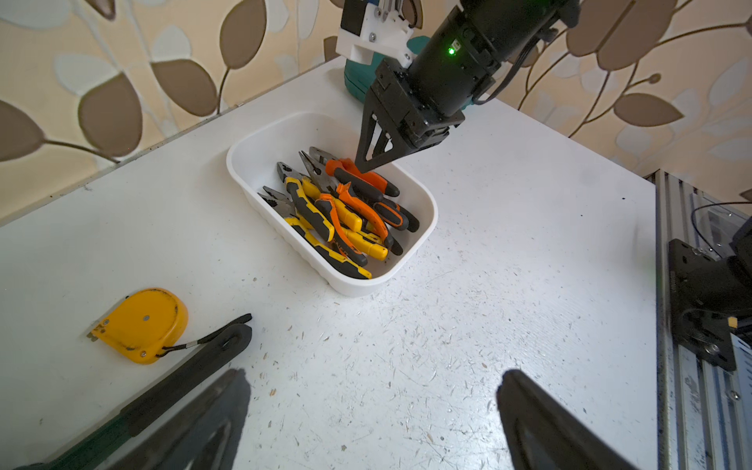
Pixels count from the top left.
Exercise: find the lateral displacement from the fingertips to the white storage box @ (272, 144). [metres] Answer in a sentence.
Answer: Taken left-right from the claw, the white storage box @ (272, 144) is located 0.143 m left.
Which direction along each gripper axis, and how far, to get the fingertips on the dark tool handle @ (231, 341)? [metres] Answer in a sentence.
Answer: The hand-frame displacement from the fingertips to the dark tool handle @ (231, 341) is 0.142 m left, 0.119 m down and 0.123 m forward.
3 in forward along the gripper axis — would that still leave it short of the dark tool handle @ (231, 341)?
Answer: yes
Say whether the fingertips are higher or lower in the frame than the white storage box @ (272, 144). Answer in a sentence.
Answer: In the frame, the fingertips appear lower than the white storage box @ (272, 144).
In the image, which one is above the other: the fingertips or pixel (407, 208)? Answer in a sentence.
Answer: In the image, pixel (407, 208) is above the fingertips.
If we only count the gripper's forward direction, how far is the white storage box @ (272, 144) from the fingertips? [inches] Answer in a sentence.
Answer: Depth-wise, along the approach, the white storage box @ (272, 144) lies in front of the fingers by 12.4 in.
